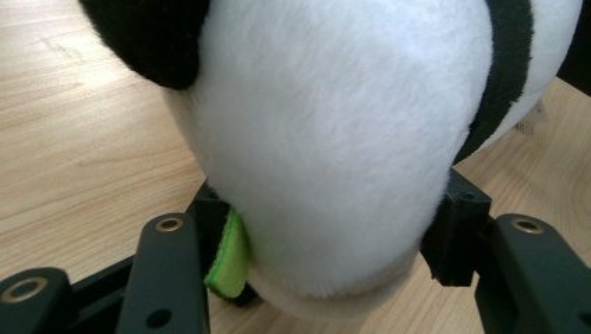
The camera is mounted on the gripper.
Are the camera and the white plush near column 335, row 139 separated by more than 9 centimetres? (Y/N) N
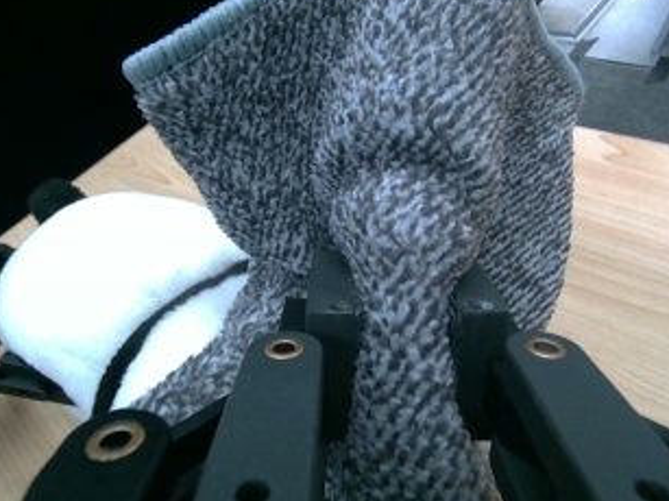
Are the camera and the bunched grey knitted cloth near column 388, row 125 separated by more than 4 centimetres? (Y/N) Y
